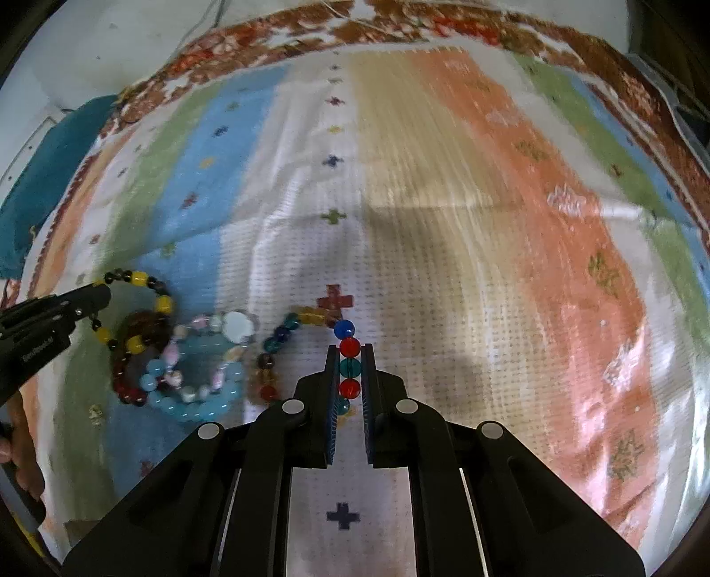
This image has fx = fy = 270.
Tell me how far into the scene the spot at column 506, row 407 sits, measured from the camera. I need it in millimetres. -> It's 116 millimetres away.
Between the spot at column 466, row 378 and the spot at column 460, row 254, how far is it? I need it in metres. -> approx 0.071 metres
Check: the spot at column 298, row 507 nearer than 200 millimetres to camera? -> Yes.
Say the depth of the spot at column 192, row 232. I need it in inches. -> 7.6 inches or so.
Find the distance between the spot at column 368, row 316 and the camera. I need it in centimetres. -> Maybe 14.3 centimetres.
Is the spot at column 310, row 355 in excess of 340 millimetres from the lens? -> No.
